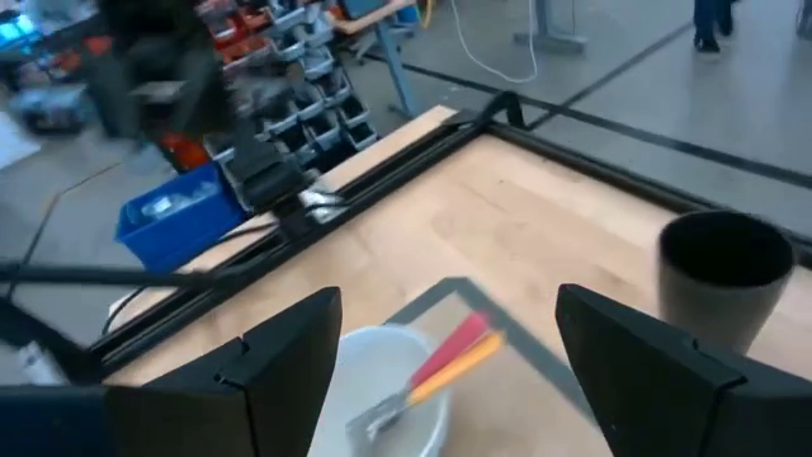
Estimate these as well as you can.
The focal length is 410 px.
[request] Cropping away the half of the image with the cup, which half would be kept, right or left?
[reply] left
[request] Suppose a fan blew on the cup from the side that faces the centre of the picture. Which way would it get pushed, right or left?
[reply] right
